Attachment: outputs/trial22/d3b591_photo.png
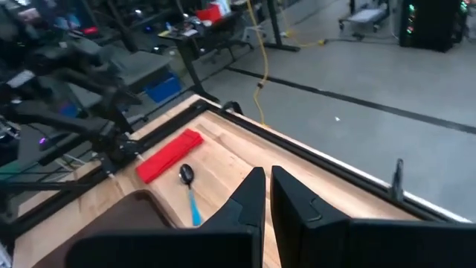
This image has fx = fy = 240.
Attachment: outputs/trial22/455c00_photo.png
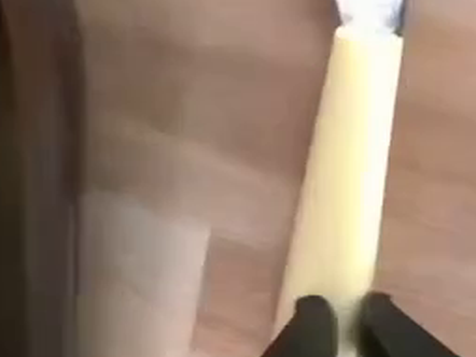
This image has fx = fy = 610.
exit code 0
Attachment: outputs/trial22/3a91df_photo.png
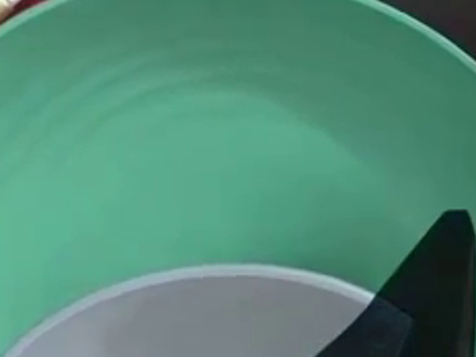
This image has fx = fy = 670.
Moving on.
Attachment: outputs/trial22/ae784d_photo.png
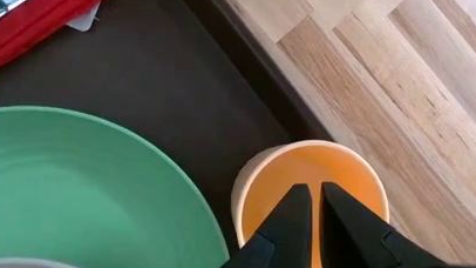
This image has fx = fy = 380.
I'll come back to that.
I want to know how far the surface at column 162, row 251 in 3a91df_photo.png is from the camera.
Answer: 0.3 metres
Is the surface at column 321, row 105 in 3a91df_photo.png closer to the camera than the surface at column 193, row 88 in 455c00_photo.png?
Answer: no
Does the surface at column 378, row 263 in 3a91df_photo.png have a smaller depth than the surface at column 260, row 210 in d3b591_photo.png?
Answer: no
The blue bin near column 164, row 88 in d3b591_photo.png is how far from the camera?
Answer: 3.3 metres
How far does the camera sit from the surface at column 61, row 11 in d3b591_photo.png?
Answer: 1.1 metres
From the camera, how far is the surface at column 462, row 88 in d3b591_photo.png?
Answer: 1.8 metres
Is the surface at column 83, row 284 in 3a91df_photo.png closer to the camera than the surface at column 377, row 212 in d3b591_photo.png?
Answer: yes
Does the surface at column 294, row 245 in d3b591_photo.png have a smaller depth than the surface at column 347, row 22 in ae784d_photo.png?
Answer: yes
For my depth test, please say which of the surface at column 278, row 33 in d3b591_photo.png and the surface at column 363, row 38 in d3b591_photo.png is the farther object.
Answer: the surface at column 278, row 33 in d3b591_photo.png
